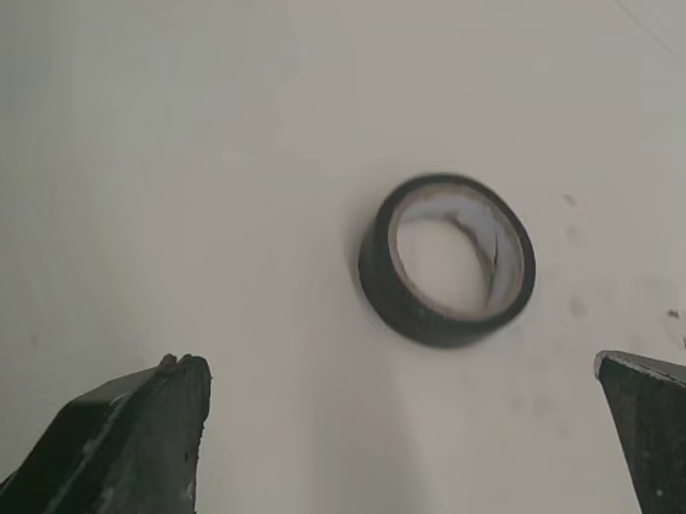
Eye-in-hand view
### Give me the width of the small black tape roll, please. In m, please. Number only.
0.047

### Depth estimate for the small black tape roll, please. In m, please. Number only.
0.149

